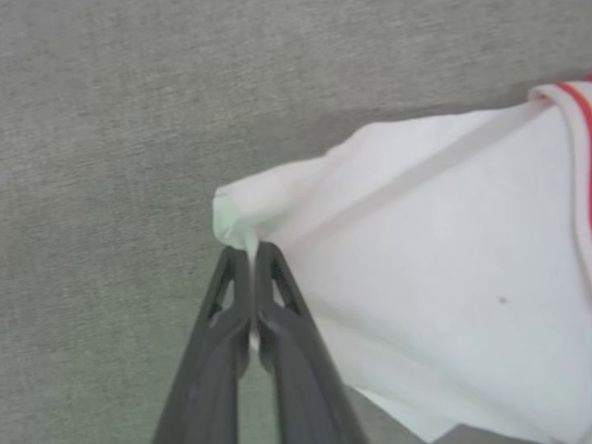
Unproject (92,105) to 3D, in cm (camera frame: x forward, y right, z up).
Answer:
(15.1, -8.0, 4.6)

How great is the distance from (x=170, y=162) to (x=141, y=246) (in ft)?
0.108

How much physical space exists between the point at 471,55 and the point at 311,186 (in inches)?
3.07

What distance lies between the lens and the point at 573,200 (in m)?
0.142

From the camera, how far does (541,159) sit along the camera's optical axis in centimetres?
14.3

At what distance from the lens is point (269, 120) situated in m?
0.149

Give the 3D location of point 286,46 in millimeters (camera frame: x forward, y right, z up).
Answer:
(151, -3, 67)

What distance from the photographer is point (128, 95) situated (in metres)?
0.151

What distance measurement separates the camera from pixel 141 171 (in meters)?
0.149

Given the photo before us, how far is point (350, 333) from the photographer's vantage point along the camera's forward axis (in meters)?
0.131

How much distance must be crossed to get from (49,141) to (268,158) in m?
0.088

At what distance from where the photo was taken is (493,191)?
0.141 m

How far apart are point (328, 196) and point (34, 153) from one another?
0.383 feet

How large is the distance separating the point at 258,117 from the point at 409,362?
0.320 feet

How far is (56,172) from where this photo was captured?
5.87 inches

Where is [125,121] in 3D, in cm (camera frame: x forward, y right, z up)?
(15.0, -6.6, 3.9)

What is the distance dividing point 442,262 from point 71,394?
0.457ft

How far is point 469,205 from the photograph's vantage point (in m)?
0.140
